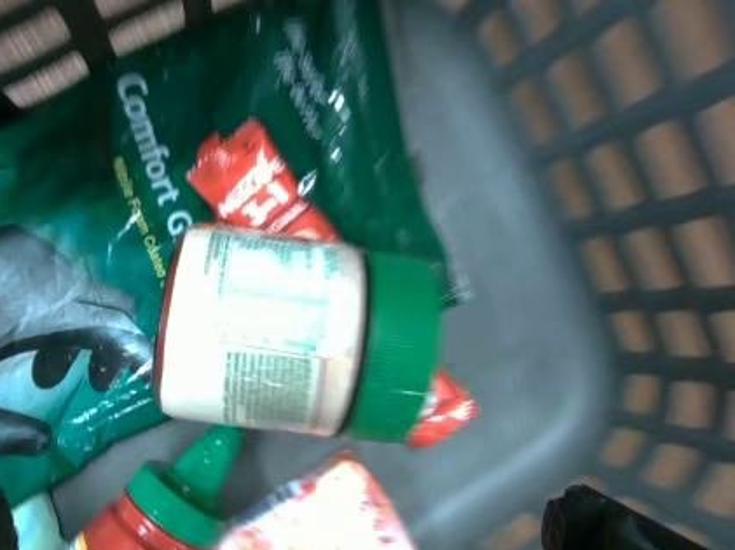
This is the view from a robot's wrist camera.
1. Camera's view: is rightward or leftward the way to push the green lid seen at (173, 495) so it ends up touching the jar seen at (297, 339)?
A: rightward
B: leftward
A
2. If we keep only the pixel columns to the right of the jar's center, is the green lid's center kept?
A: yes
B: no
B
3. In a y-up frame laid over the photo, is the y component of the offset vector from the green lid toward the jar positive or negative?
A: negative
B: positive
B
